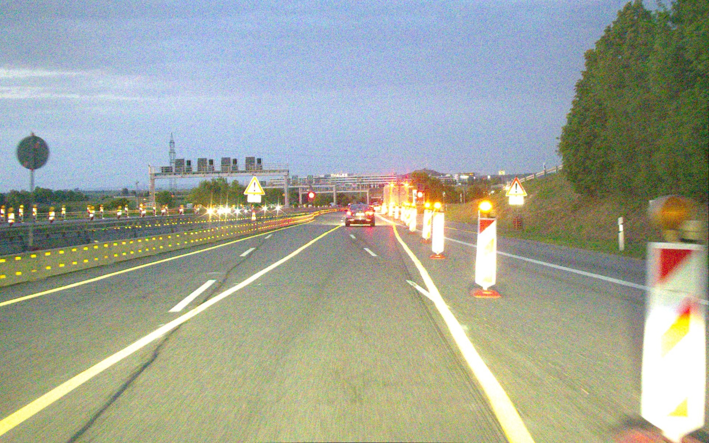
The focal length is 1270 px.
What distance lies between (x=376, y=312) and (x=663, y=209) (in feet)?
120

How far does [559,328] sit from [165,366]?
556 centimetres

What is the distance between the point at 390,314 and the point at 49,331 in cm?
467

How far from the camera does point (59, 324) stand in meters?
15.4

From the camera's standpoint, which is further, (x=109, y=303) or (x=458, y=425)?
(x=109, y=303)

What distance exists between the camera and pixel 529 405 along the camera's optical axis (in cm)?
942

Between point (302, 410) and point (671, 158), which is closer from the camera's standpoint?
point (302, 410)

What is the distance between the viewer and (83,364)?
11.6 m

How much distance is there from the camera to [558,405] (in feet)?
31.1

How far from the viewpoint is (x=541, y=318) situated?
642 inches

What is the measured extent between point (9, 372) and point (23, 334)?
10.4 feet

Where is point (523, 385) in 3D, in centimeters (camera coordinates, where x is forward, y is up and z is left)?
(1048, -139, -142)

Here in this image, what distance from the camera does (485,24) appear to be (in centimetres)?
2028

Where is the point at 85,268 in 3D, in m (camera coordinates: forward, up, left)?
(27.08, -1.11, 5.70)

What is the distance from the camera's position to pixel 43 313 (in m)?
16.9

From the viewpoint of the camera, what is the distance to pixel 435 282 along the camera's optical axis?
23303mm

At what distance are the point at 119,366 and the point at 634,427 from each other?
503cm

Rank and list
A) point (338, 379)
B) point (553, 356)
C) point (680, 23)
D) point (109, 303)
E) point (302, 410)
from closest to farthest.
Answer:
point (302, 410) < point (338, 379) < point (553, 356) < point (109, 303) < point (680, 23)

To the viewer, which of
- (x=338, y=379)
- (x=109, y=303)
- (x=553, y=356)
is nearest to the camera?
(x=338, y=379)

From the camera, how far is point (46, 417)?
8.83 metres

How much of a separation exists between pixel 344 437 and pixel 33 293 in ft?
42.9

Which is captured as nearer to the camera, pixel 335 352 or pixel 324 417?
pixel 324 417

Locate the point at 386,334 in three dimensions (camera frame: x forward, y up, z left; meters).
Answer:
(14.47, -1.34, -0.39)
